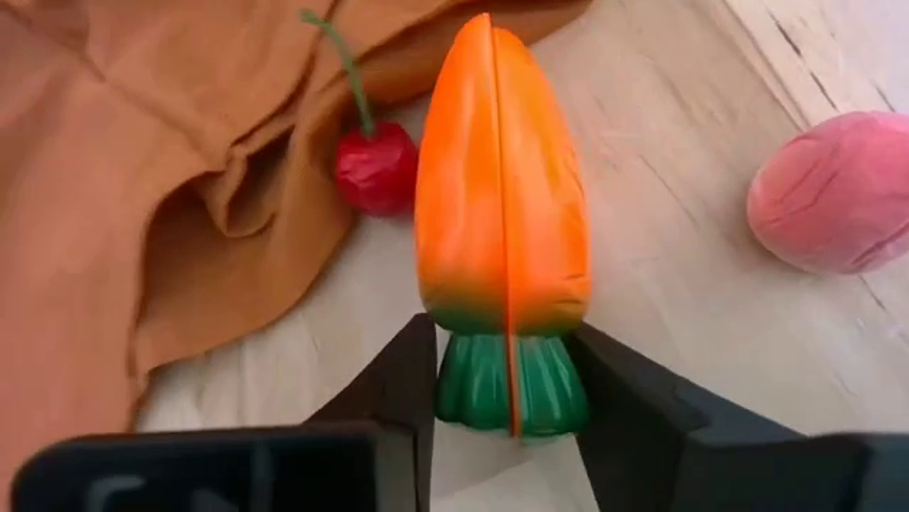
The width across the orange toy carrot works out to 3.2 centimeters.
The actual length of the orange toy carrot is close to 7.4 centimeters.
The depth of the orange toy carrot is 8.1 centimeters.
